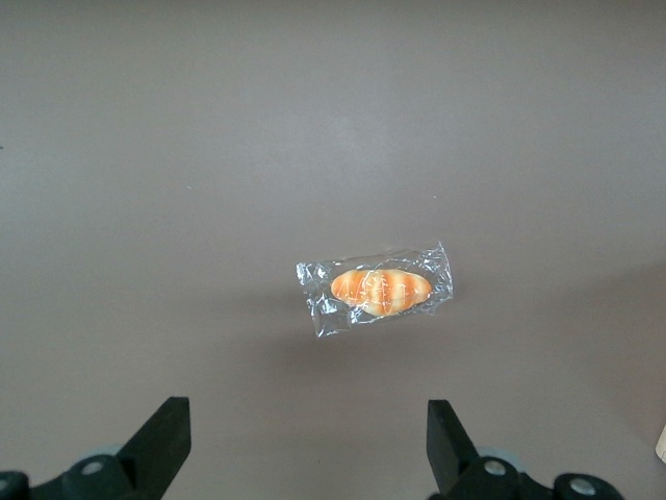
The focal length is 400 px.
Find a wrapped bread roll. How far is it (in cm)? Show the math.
Location: (379, 290)
Edges: (332, 293), (431, 293)
Size in pixels = 431 - 332 = 99 px
Real size: about 13.1 cm
Depth = focal length * real size / size in pixels = 400 * 13.1 / 99 = 52.9 cm
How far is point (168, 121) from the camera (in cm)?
52.8
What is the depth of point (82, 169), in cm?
53.8
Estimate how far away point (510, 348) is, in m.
0.567
